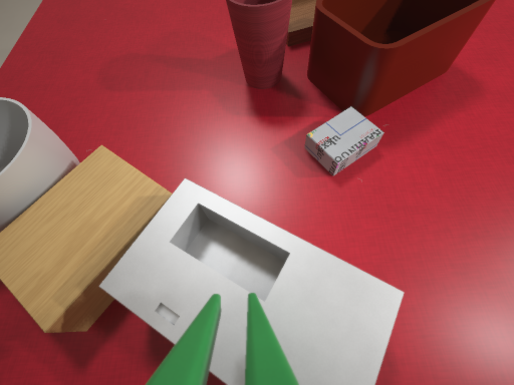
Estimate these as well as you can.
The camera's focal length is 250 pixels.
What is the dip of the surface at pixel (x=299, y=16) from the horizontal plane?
About 0 degrees.
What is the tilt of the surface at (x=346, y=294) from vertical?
About 90 degrees.
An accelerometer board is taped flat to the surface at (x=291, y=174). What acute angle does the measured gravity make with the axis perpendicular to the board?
About 0 degrees.
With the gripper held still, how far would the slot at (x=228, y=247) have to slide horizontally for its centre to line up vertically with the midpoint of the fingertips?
About 1.6 inches.
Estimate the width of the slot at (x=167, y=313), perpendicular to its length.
About 0.2 inches.
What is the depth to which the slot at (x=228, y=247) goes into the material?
About 1.3 inches.
